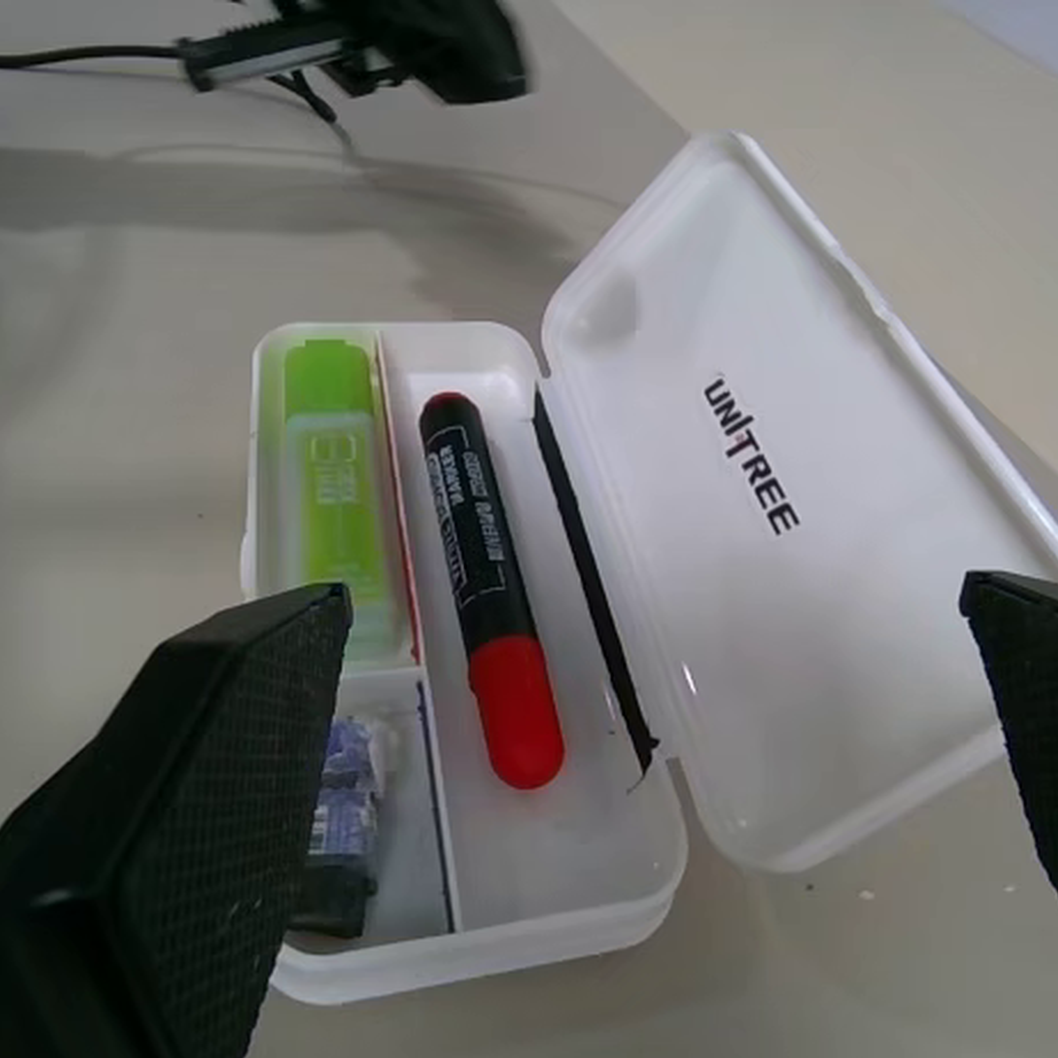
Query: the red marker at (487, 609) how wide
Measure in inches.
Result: ~0.7 inches
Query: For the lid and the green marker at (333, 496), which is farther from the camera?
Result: the green marker
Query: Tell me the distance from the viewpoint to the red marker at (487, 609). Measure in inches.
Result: ~8.9 inches
